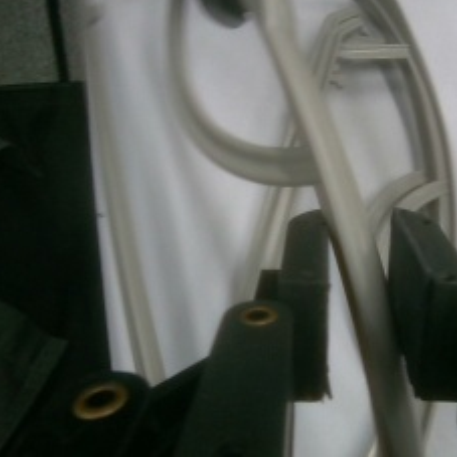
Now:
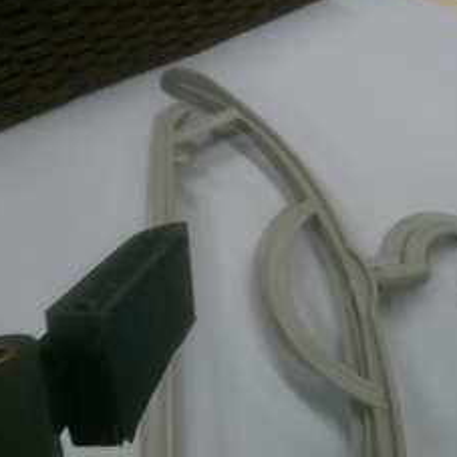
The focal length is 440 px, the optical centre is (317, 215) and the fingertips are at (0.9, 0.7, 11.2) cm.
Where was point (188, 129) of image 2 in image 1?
[354, 48]
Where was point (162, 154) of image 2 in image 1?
[322, 63]
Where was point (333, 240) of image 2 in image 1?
[442, 232]
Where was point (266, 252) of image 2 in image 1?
[381, 220]
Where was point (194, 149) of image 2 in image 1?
[347, 66]
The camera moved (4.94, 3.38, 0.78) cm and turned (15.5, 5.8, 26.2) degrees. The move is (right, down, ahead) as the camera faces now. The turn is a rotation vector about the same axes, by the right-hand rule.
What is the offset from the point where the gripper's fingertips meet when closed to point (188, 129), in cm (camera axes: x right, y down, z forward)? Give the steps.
In image 1: (354, 48)
Lens distortion: small
With the camera's turn undone = (354, 48) rotated by (-15.5, -5.8, -26.2) degrees = (263, 181)
Disparity in x = 263 - 188 = 75 px
Pixels from centre = 263 - 317 = -54 px
Depth = (focal length * move right - pixels from centre * move ahead) / disparity = (440 * 4.94 - (-54) * 0.78) / 75 = (2173.6 - (-42.12)) / 75 = 2215.72 / 75 = 29.5 cm
Right of the camera = (x - centre x) * depth / focal length = (188 - 317) * 29.5 / 440 = -8.6 cm
Down from the camera = (y - centre y) * depth / focal length = (129 - 215) * 29.5 / 440 = -5.8 cm
From the fingertips = (right, down, depth) - fingertips = (-8.6, -5.8, 29.5) - (0.9, 0.7, 11.2) = (-9.5, -6.5, 18.3) cm
Between the fingers? no
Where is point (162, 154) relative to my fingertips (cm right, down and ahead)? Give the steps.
In image 1: (322, 63)
Lens distortion: small
With the camera's turn undone = (322, 63) rotated by (-15.5, -5.8, -26.2) degrees = (241, 205)
Disparity in x = 241 - 162 = 79 px
Pixels from centre = 241 - 317 = -76 px
Depth = (focal length * move right - pixels from centre * move ahead) / disparity = (440 * 4.94 - (-76) * 0.78) / 79 = (2173.6 - (-59.28)) / 79 = 2232.88 / 79 = 28.3 cm
Right of the camera = (x - centre x) * depth / focal length = (162 - 317) * 28.3 / 440 = -10.0 cm
Down from the camera = (y - centre y) * depth / focal length = (154 - 215) * 28.3 / 440 = -3.9 cm
From the fingertips = (right, down, depth) - fingertips = (-10.0, -3.9, 28.3) - (0.9, 0.7, 11.2) = (-10.9, -4.6, 17.1) cm
Between the fingers? no
